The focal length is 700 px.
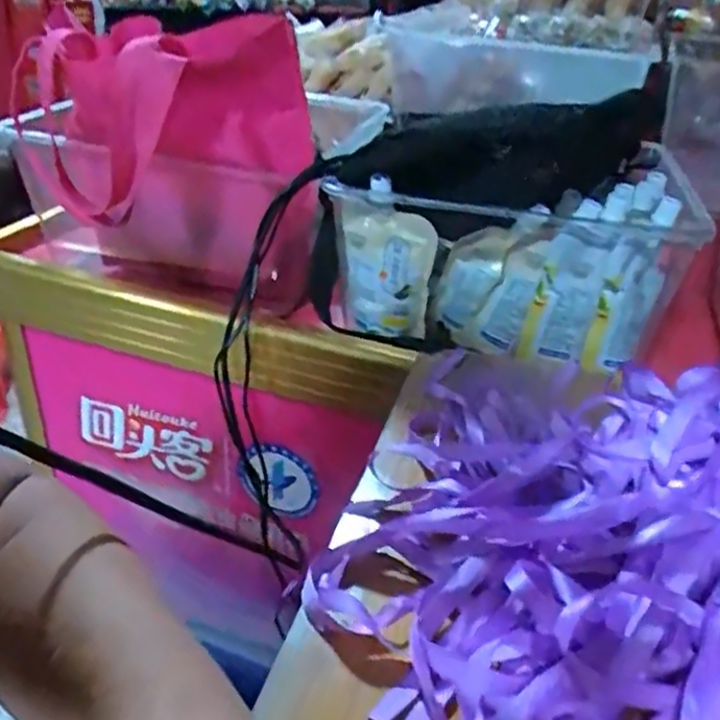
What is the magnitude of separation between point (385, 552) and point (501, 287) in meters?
0.282

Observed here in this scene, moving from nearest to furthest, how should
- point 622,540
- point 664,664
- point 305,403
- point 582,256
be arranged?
point 664,664 → point 622,540 → point 582,256 → point 305,403

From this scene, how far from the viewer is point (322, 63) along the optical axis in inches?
36.14

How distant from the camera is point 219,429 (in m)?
0.701

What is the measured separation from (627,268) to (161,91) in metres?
0.385

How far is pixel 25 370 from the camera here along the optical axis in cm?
76.7

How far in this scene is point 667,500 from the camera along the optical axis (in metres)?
0.340

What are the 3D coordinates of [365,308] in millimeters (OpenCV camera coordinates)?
(5, -45, 616)

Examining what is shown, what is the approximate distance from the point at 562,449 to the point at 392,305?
0.243 meters

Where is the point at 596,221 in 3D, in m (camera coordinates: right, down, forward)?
(0.177, -0.104, 0.527)

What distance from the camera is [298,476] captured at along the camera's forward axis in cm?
69.9

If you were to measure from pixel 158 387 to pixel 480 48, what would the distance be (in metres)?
0.504

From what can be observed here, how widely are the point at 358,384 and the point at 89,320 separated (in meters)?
0.293

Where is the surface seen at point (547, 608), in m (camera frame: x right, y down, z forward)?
(0.077, 0.103, 0.291)

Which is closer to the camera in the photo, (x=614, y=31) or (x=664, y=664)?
(x=664, y=664)

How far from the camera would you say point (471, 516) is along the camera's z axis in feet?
1.141

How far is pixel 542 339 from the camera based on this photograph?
0.591m

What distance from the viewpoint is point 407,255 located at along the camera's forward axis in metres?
0.569

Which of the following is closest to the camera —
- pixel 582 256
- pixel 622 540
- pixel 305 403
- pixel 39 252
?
pixel 622 540

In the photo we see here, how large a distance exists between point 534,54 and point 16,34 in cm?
183.9

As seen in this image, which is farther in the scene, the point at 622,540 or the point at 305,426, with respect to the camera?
the point at 305,426

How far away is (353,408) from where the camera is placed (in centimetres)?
60.0

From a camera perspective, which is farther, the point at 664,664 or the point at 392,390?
the point at 392,390
